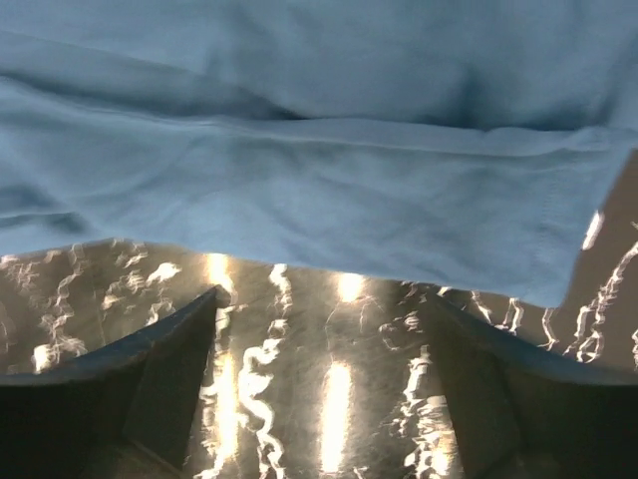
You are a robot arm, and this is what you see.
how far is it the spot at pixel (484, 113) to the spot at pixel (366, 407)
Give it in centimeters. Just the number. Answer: 22.0
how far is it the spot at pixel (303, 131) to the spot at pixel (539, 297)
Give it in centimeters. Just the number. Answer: 16.0
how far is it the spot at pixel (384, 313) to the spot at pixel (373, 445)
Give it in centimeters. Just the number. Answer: 12.7
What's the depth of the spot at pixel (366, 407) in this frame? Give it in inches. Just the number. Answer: 11.5
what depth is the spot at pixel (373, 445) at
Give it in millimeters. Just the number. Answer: 310
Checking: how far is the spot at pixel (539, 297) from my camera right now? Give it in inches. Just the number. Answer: 8.6
